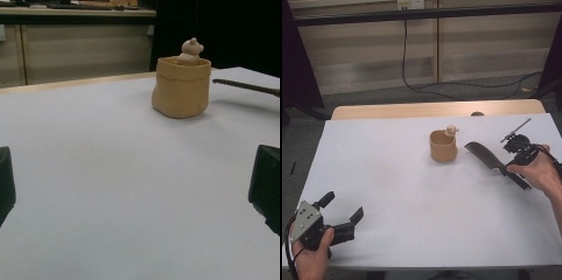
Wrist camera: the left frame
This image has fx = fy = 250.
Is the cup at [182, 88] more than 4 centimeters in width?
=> Yes.
